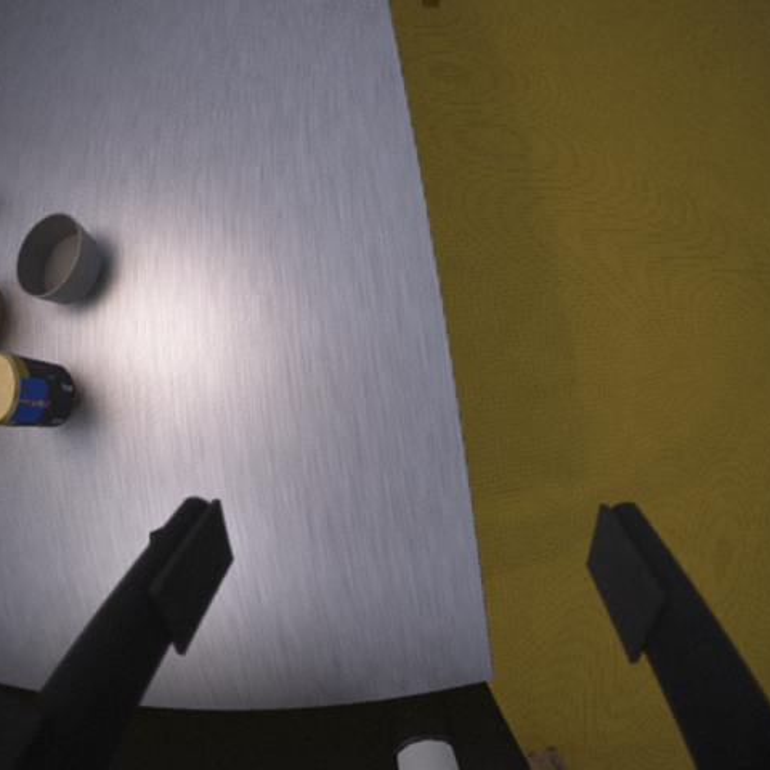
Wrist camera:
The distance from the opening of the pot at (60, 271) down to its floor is 5 centimeters.
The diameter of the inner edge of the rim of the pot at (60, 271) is 10 centimeters.
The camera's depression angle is 84°.
